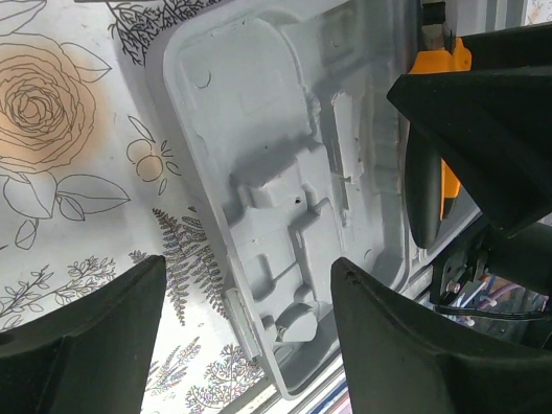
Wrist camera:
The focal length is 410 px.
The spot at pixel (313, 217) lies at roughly 7.7 in from the camera.
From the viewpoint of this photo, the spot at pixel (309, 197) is 7.6 in away.
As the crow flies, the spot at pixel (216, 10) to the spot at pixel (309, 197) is 3.8 in.
